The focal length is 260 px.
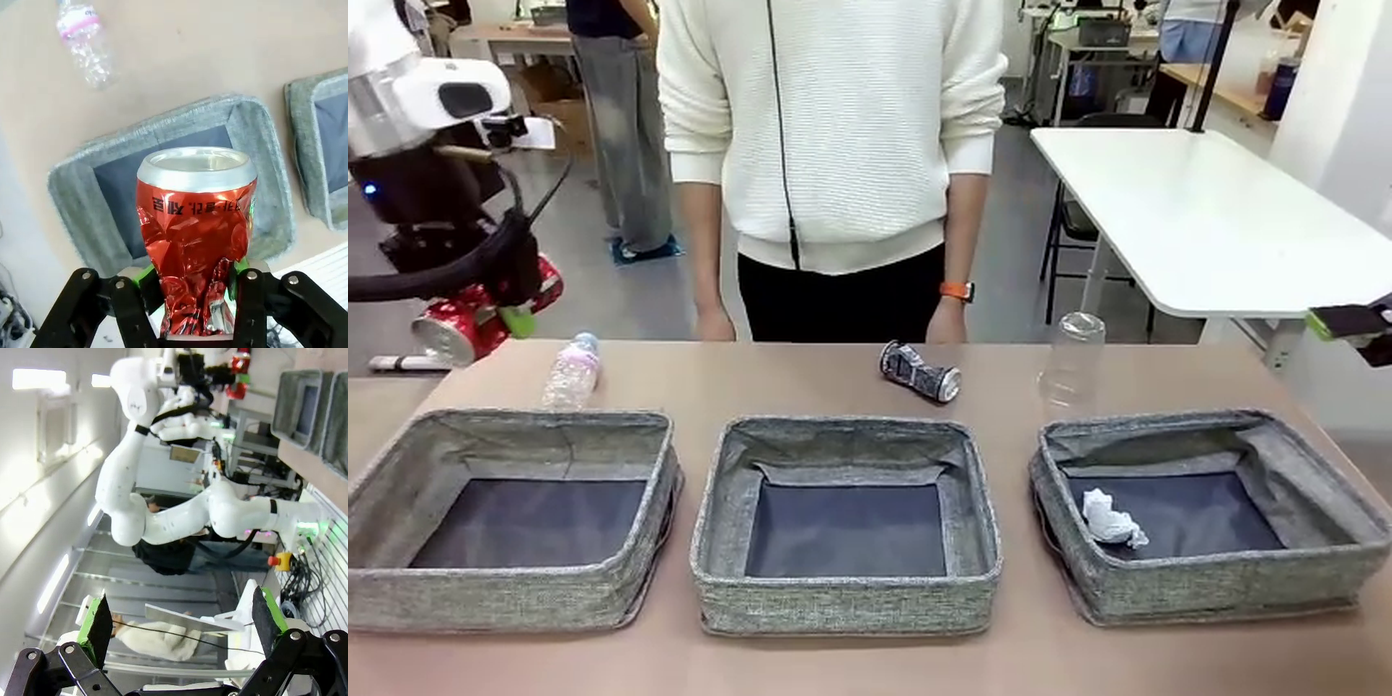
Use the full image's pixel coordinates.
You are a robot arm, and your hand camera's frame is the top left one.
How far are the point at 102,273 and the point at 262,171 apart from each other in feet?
0.92

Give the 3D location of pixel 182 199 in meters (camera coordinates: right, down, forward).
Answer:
(0.003, 0.010, 0.100)

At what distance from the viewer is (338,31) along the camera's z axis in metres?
0.33

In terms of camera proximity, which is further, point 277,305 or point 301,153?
point 301,153

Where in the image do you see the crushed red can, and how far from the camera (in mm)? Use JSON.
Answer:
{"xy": [194, 239], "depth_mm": 105}

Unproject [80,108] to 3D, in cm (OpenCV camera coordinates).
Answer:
(-13.8, -9.7, 36.4)

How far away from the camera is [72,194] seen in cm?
35.8

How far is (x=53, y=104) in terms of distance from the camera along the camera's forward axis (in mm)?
362

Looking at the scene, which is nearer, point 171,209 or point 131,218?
point 171,209

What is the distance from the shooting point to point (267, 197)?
1.238 ft

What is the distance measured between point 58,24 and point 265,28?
0.30 meters

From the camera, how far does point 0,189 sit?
1.34 metres

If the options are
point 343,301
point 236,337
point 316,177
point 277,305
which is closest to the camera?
point 236,337

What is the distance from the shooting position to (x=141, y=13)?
33.0 centimetres

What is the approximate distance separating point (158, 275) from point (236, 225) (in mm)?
41

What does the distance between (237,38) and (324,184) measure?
23.8 centimetres

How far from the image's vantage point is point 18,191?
4.422 ft

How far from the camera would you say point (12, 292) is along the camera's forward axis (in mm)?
1558
